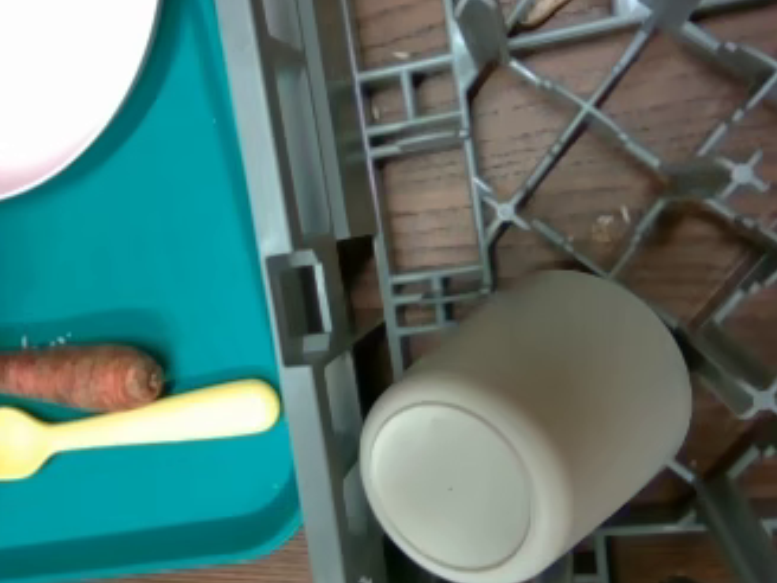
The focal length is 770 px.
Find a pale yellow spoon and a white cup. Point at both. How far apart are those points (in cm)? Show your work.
Pale yellow spoon: at (1, 444), depth ~ 33.9 cm
White cup: at (527, 427), depth ~ 17.0 cm
Offset in the image plane ~ 18.5 cm
Depth offset = 33.9 - 17.0 = 16.9 cm
Distance = sqrt(offset in the image plane**2 + depth offset**2) = sqrt(18.5**2 + 16.9**2) = 25.1 cm
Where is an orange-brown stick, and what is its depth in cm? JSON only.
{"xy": [100, 380], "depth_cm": 30.4}
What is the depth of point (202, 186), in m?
0.304
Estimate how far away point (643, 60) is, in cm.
25.0
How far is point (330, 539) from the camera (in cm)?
20.6
